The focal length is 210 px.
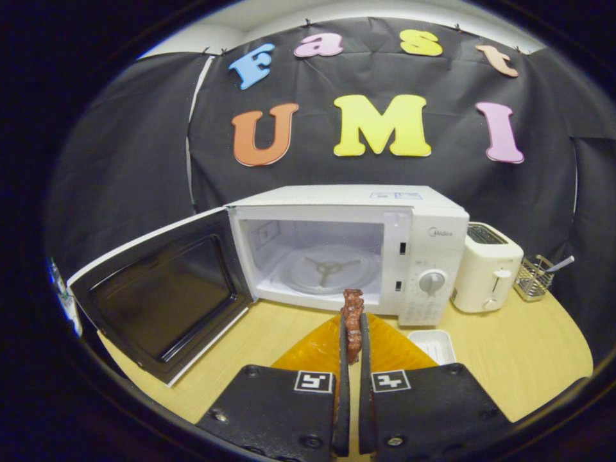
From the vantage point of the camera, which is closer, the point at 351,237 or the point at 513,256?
the point at 513,256

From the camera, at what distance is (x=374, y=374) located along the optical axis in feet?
0.198

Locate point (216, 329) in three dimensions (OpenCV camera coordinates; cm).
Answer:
(-19.4, 21.7, 34.2)

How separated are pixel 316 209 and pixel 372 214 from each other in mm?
91

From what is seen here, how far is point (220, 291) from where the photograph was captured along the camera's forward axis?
0.381 m

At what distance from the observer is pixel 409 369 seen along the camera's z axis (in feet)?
0.187

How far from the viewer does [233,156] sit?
0.810 m

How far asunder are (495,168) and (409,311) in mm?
665

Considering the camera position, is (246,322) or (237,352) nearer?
(237,352)

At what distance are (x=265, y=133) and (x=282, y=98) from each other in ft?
0.585

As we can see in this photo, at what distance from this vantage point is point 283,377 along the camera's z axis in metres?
0.061

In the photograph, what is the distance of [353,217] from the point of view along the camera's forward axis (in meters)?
0.312

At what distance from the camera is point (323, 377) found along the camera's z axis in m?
0.061

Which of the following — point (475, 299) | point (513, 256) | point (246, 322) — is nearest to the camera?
point (513, 256)

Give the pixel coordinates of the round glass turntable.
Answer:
(327, 269)

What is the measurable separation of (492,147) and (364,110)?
50.2 cm

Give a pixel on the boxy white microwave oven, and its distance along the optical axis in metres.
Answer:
(350, 247), 0.618 metres

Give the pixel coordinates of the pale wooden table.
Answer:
(510, 359)

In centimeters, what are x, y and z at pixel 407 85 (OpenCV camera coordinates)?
(33.3, -62.9, 51.7)

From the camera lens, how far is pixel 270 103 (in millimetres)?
684
